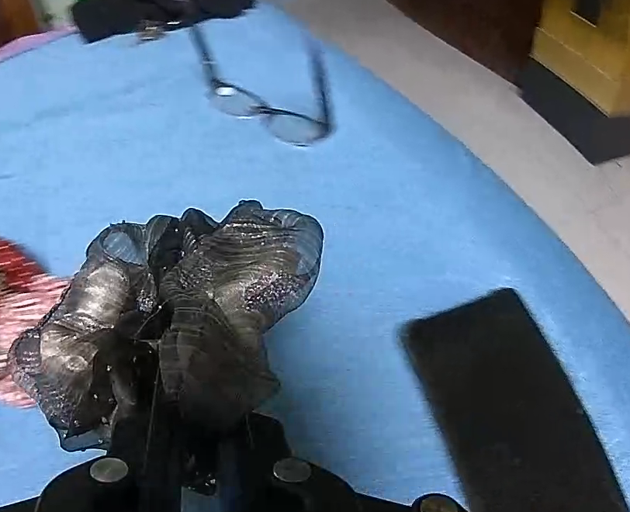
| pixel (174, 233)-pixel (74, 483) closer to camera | pixel (74, 483) |
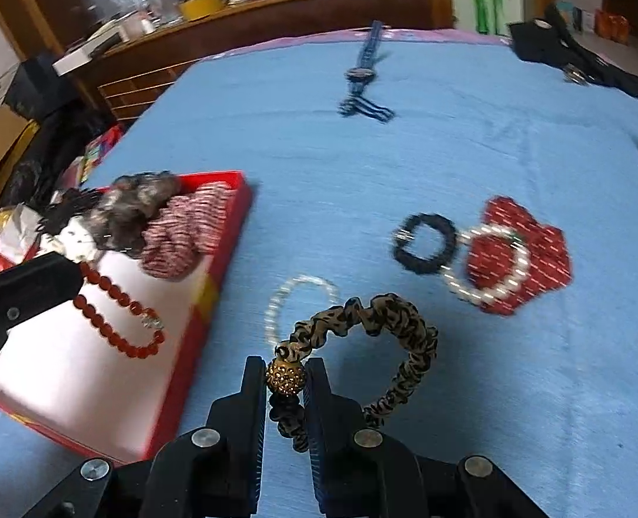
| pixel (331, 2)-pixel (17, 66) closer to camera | pixel (331, 2) |
